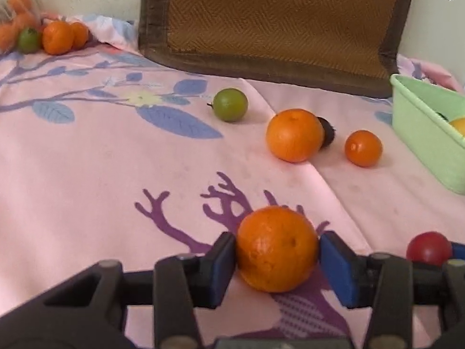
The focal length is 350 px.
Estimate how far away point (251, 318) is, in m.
0.140
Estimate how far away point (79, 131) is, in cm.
20.6
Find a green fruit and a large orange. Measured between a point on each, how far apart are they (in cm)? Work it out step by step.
Green fruit: pixel (231, 102), depth: about 26.6 cm
Large orange: pixel (278, 243), depth: about 13.6 cm
Offset in the image plane: about 8.5 cm
Depth offset = 26.6 - 13.6 = 13.0 cm
Distance = sqrt(offset in the image plane^2 + depth offset^2) = sqrt(8.5^2 + 13.0^2) = 15.5 cm
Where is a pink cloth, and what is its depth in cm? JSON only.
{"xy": [36, 168], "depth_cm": 16.5}
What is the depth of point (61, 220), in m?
0.146
